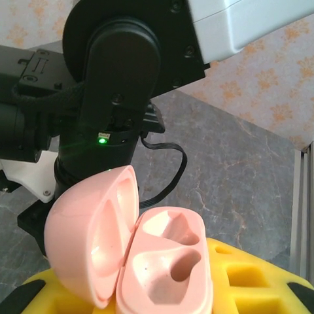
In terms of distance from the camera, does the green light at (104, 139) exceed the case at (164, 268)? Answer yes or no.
yes
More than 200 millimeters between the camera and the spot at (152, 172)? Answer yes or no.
yes
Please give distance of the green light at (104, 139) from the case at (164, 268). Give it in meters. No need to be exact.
0.11 meters
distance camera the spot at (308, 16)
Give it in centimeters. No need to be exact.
53 centimeters
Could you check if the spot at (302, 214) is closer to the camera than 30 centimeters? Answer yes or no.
no
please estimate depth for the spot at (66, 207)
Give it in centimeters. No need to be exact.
6 centimeters
